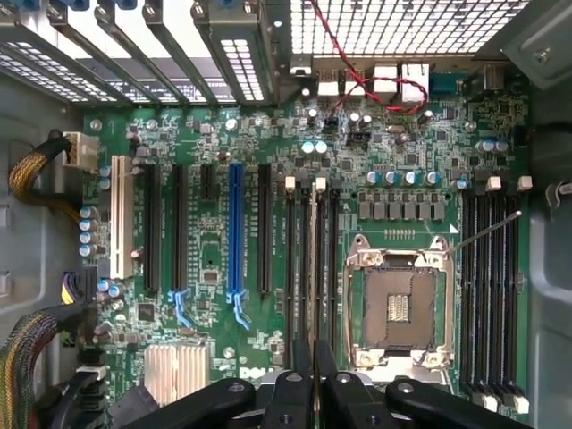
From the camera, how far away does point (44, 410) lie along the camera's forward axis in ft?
0.78

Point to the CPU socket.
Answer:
(396, 299)

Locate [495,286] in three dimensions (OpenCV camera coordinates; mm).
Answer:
(146, 47, 242)

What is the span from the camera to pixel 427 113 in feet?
0.78

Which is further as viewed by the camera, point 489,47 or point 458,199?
point 458,199

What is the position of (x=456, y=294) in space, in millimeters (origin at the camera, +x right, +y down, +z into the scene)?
(122, 54, 249)

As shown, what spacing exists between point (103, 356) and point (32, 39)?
0.678 ft

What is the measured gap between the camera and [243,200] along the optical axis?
253 millimetres

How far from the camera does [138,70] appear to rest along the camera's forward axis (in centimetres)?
19.7

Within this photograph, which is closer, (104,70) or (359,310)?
(104,70)

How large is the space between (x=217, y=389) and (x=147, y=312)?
180mm

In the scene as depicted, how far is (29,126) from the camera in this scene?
21.7cm

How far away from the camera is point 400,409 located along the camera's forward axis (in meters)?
0.10

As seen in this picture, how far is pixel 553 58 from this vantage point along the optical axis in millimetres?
176

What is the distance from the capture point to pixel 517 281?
245 mm

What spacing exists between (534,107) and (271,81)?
184 mm

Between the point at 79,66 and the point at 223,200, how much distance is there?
0.385 ft

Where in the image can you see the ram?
(313, 268)

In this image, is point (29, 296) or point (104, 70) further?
point (29, 296)
